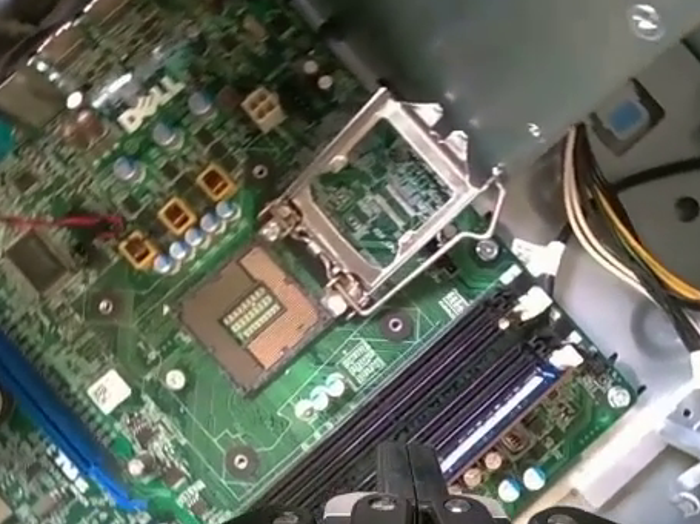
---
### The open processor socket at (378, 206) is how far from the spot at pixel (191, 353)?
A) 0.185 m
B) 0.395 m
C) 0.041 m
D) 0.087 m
D)

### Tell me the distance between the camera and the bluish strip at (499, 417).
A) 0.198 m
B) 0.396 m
A)

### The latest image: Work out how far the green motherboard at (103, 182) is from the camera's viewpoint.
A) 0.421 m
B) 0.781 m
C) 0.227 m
C)

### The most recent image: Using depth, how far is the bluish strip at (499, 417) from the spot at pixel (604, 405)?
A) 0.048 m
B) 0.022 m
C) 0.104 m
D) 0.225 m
A)

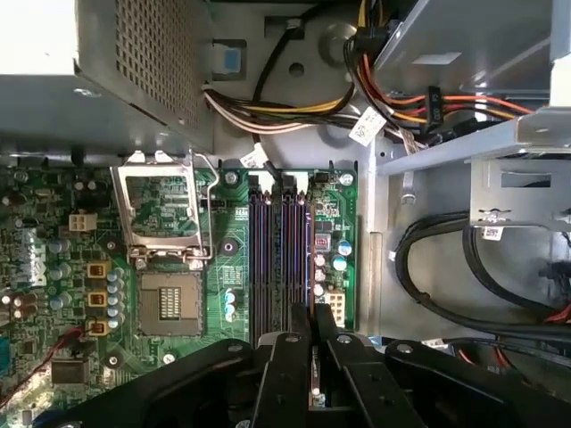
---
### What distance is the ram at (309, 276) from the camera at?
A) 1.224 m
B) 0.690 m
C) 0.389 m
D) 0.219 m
D)

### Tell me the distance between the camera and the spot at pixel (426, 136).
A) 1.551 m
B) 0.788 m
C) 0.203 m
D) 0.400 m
C)

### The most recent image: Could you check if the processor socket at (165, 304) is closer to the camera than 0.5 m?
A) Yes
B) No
A)

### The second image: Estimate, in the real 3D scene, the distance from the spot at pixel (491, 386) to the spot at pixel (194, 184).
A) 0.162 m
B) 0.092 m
A)

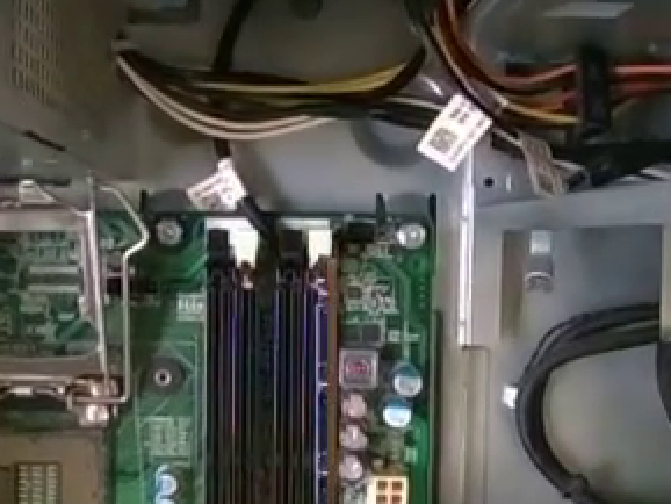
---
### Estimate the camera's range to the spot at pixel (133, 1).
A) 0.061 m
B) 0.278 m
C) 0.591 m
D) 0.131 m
B)

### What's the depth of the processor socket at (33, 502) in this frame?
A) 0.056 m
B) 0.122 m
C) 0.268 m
C)

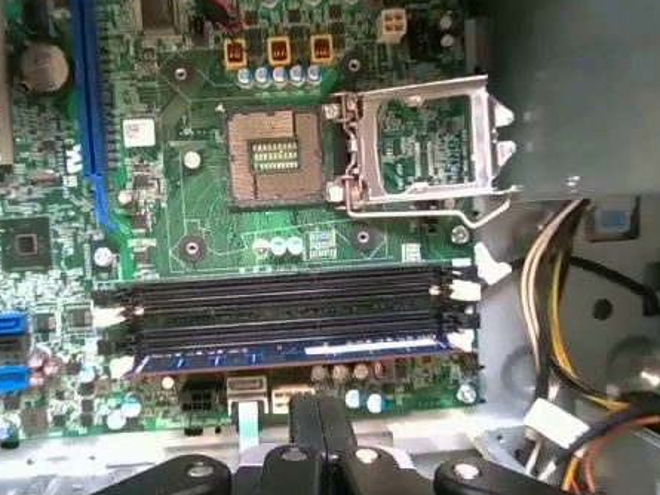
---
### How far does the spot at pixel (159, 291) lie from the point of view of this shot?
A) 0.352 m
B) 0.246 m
B)

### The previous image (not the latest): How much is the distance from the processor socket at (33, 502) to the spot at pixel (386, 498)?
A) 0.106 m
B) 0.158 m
A)

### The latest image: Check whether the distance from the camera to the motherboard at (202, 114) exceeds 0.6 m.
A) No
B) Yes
A)

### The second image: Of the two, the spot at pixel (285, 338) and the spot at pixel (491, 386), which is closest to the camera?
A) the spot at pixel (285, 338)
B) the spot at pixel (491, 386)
B)

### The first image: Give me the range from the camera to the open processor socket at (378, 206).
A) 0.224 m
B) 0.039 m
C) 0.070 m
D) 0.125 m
A)

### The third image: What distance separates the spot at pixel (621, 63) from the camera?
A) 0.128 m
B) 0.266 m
B)

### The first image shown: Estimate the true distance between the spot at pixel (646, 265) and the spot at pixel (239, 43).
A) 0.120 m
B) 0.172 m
B)

